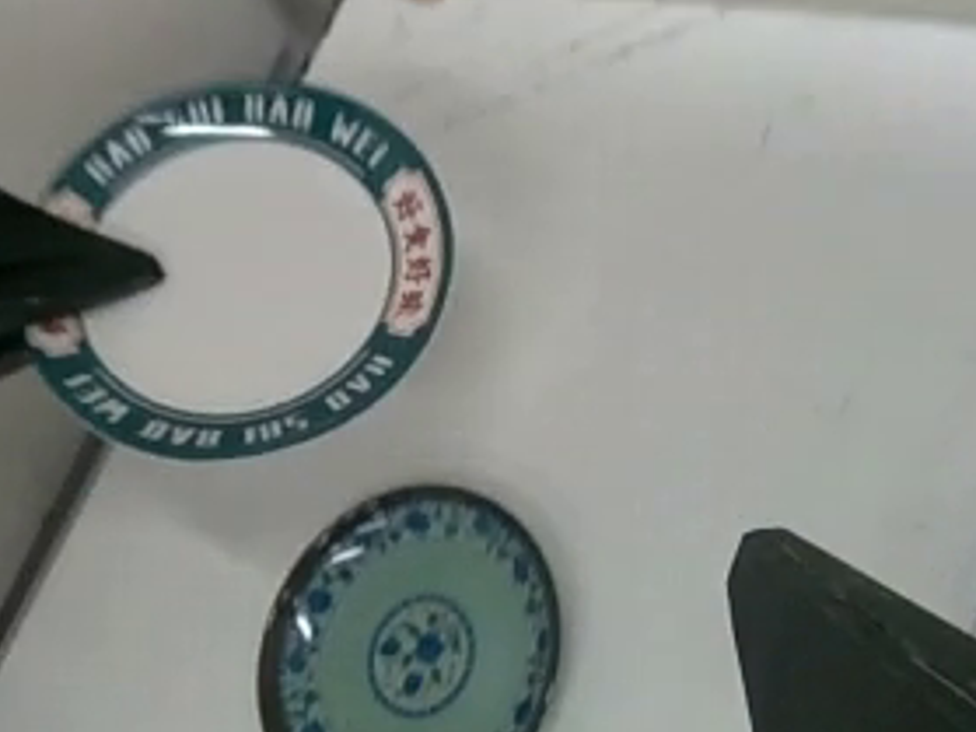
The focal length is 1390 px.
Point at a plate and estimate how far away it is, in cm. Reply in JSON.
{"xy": [292, 215], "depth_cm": 58.2}
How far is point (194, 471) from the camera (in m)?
0.716
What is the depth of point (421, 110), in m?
0.732
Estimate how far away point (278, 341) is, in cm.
56.1
